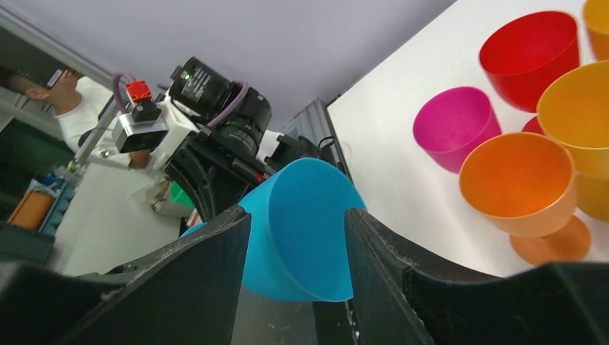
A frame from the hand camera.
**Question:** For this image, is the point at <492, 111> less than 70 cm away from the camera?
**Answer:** yes

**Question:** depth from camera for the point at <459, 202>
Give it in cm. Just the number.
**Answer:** 45.2

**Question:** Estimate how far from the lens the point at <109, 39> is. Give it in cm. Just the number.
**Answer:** 67.0

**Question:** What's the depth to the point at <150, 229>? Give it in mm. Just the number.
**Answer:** 2690

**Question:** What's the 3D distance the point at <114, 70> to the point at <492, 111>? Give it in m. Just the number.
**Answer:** 0.774

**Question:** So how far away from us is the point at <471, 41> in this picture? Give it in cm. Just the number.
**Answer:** 57.8

